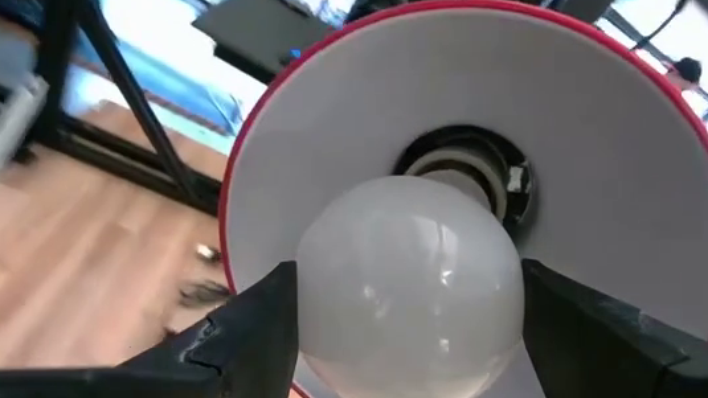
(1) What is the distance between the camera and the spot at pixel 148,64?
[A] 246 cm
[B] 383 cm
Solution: A
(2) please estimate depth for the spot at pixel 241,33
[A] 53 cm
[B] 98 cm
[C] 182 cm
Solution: B
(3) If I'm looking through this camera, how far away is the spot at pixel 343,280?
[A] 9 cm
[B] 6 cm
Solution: A
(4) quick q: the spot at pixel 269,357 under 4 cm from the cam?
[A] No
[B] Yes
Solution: A
